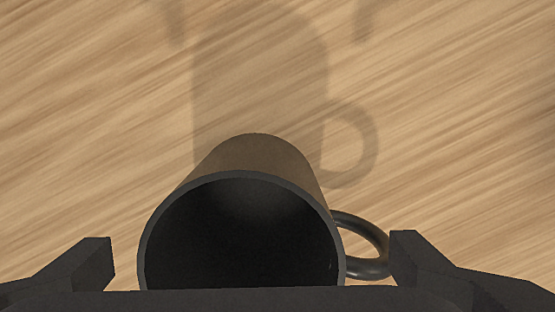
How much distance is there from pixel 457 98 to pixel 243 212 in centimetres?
16.0

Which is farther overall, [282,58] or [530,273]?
[530,273]

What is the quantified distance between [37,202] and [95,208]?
40mm

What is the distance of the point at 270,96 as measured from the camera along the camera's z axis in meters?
0.23

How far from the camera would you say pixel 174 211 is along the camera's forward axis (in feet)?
0.59

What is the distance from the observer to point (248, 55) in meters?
0.23

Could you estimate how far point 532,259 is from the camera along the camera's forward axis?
0.26 meters

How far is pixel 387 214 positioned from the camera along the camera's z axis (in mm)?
250

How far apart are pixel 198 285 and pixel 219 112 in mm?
108

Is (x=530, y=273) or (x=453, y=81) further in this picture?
(x=530, y=273)

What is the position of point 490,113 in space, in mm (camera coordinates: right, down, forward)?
(139, -28, 236)

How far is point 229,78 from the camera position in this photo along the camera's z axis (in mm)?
231

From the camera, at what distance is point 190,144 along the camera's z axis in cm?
23.9

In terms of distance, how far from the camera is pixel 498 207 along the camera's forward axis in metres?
0.25

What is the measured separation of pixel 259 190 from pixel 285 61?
8.6 centimetres

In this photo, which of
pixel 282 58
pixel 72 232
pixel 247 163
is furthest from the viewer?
pixel 72 232

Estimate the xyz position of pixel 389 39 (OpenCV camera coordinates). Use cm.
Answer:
(7.1, -7.3, 22.7)
